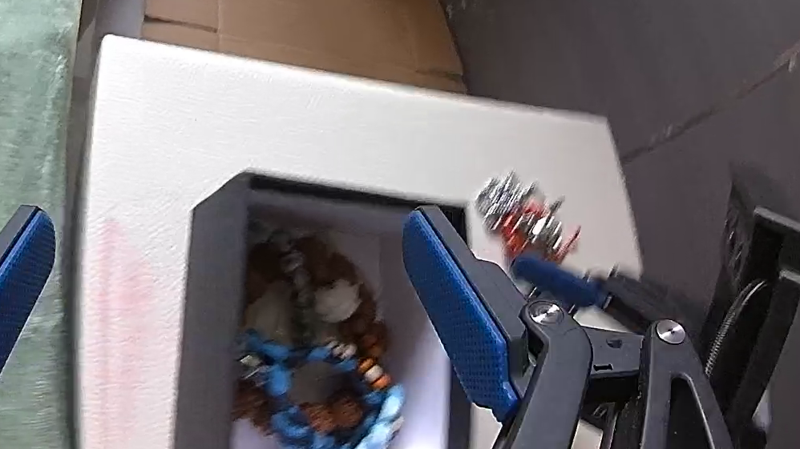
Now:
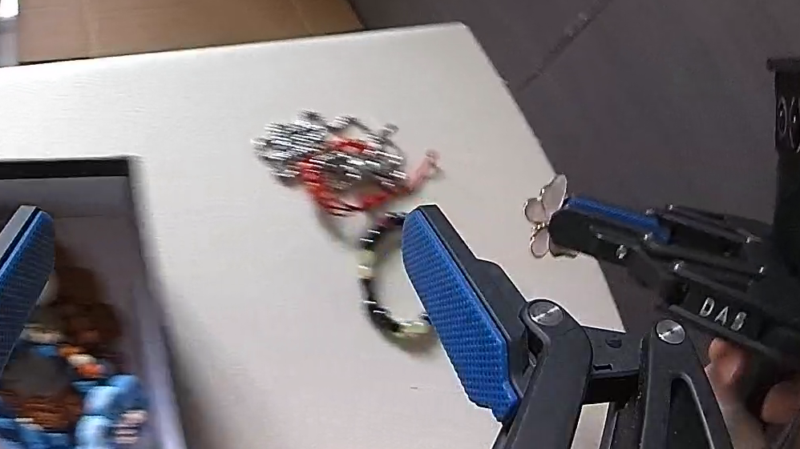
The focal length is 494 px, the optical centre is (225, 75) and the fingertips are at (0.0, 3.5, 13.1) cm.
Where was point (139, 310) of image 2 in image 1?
[412, 329]
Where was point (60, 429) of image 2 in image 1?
[332, 433]
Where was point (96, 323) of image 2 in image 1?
[378, 338]
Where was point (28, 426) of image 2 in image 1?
[316, 435]
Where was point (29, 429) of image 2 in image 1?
[317, 437]
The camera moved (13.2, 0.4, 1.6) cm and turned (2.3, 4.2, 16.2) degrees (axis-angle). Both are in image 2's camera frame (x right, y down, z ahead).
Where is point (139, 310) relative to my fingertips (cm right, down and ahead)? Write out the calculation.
In image 1: (412, 329)
Lens distortion: too large to triangulate
Depth by eye ≈ 16.3 cm
Right of the camera ≈ -3.1 cm
Down from the camera ≈ 8.6 cm
From the fingertips = (right, down, depth) - fingertips = (-3.1, 8.6, 16.3) - (0.0, 3.5, 13.1) = (-3.1, 5.1, 3.2) cm
Is that point where the fingertips would close? no
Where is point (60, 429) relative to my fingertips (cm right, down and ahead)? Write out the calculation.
In image 1: (332, 433)
Lens distortion: too large to triangulate
Depth by eye ≈ 14.1 cm
Right of the camera ≈ -6.1 cm
Down from the camera ≈ 13.2 cm
From the fingertips = (right, down, depth) - fingertips = (-6.1, 13.2, 14.1) - (0.0, 3.5, 13.1) = (-6.1, 9.7, 1.0) cm
Is that point where the fingertips would close? no
